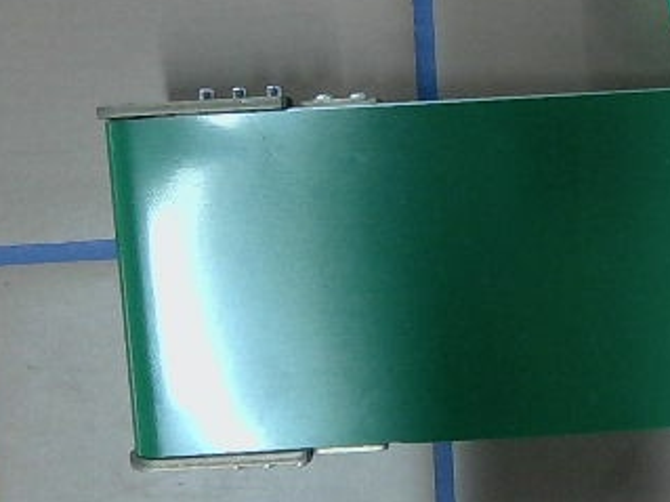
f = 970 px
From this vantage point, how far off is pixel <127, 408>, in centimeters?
51.8 cm
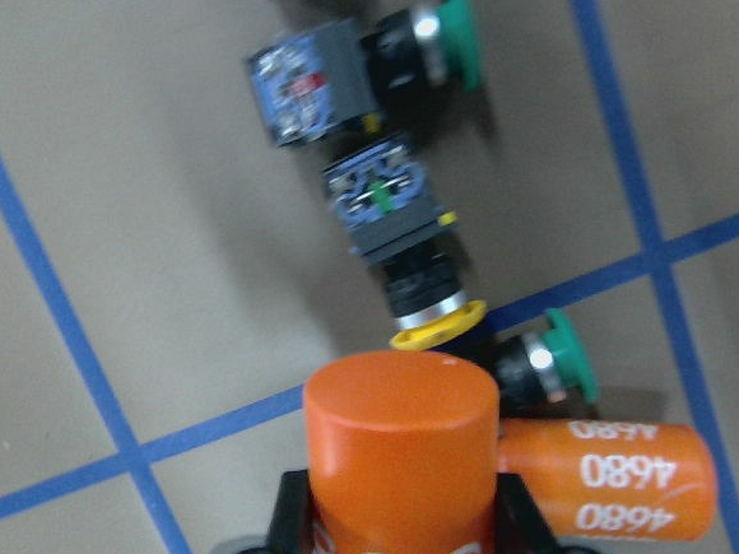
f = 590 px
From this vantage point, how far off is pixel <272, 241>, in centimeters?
25.7 cm
